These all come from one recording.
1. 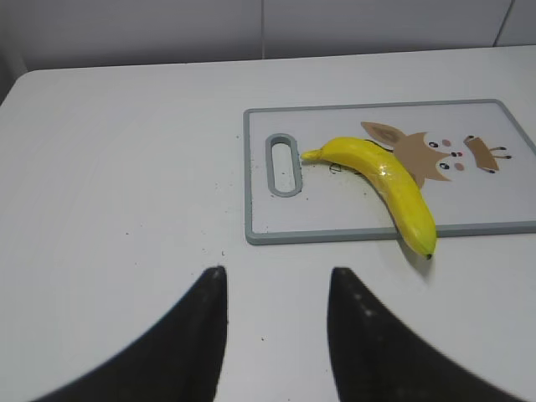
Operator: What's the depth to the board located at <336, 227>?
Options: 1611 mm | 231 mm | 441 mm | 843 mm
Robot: 441 mm
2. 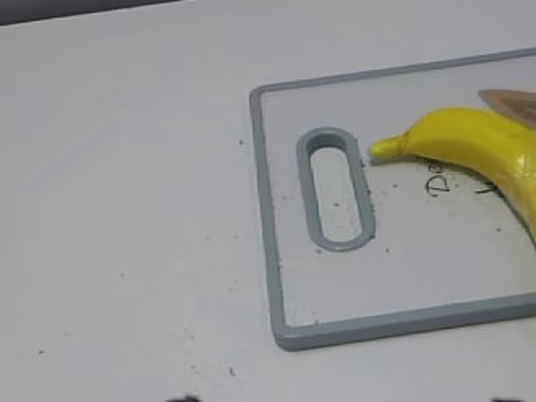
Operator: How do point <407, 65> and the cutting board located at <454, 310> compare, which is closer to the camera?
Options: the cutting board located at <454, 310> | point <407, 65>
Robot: the cutting board located at <454, 310>
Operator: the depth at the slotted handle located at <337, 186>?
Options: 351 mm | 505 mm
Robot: 505 mm
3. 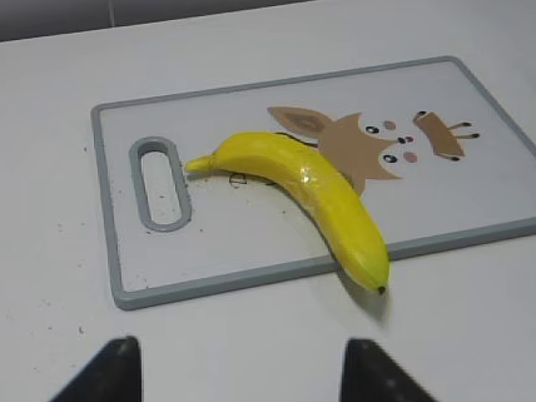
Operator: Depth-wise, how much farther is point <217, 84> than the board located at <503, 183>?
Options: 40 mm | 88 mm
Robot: 88 mm
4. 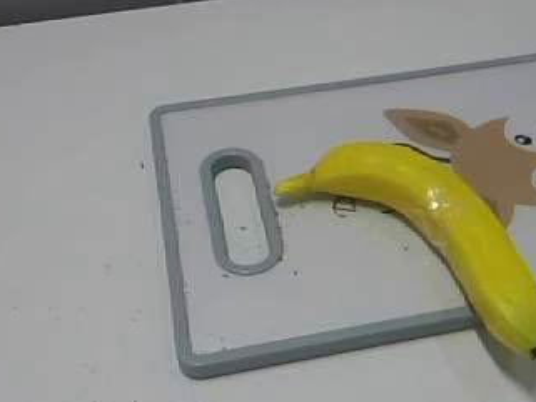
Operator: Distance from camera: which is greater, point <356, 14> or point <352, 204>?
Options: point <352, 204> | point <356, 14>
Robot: point <356, 14>
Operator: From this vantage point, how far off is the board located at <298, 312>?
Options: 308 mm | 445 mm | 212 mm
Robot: 445 mm
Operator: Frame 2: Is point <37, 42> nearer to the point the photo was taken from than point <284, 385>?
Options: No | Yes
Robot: No
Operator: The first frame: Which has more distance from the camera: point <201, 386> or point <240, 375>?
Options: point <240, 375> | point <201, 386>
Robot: point <240, 375>
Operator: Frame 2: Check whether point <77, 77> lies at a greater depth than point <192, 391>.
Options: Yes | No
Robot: Yes
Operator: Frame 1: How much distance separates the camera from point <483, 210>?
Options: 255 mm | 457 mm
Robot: 457 mm
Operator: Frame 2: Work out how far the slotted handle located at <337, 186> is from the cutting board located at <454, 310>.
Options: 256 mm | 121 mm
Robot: 121 mm
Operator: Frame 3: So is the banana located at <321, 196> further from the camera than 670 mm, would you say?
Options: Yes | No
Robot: No
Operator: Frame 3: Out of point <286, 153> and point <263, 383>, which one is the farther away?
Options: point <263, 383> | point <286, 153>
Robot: point <286, 153>
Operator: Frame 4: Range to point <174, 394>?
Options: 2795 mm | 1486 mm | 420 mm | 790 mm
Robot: 420 mm
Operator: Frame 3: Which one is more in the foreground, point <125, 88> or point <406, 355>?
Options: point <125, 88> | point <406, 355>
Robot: point <406, 355>
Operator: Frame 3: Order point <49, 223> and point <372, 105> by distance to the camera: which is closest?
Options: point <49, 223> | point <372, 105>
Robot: point <49, 223>
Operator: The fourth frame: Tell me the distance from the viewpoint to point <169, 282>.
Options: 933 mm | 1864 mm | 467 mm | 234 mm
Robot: 467 mm
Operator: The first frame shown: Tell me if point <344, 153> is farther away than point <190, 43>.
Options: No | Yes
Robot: No
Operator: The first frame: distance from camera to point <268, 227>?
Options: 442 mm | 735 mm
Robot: 442 mm
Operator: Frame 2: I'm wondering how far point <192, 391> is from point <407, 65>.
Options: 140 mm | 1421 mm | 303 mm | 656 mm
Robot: 303 mm
